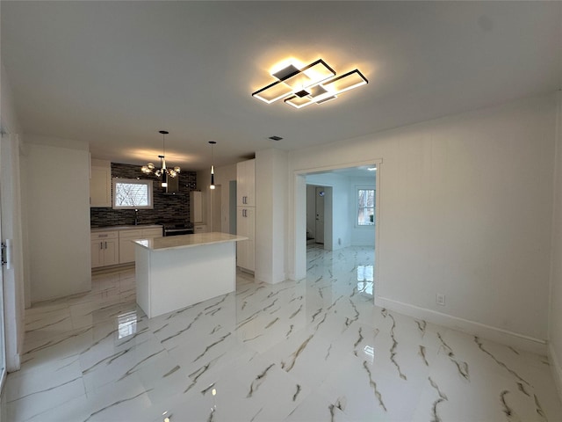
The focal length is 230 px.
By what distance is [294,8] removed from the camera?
49.7 inches

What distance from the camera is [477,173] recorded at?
260 cm

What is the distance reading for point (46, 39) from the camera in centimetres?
148

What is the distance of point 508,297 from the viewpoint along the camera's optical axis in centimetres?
245

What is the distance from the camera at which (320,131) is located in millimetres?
3318

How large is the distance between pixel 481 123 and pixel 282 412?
11.0 ft

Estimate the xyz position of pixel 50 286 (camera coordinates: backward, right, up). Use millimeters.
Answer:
(-3621, -3575, -1164)

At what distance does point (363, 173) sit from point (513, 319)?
533 centimetres

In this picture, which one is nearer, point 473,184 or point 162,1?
point 162,1

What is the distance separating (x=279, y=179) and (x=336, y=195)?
3.56m

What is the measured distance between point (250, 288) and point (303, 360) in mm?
2063

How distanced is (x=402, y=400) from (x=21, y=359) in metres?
3.41

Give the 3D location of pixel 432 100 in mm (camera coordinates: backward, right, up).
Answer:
(-2332, 1513, 1101)

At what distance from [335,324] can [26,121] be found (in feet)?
15.1

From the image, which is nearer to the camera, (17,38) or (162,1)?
(162,1)

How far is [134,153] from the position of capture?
4695 mm

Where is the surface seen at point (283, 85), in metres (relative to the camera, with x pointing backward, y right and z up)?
(-2.03, 0.02, 1.09)

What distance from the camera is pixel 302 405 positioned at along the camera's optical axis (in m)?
1.69

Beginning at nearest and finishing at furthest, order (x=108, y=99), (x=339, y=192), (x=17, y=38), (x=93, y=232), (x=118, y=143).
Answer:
(x=17, y=38), (x=108, y=99), (x=118, y=143), (x=93, y=232), (x=339, y=192)

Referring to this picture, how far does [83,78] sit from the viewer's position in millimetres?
1942

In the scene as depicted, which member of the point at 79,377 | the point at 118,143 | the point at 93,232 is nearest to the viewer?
the point at 79,377

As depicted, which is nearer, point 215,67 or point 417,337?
point 215,67

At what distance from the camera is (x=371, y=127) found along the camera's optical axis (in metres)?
3.11
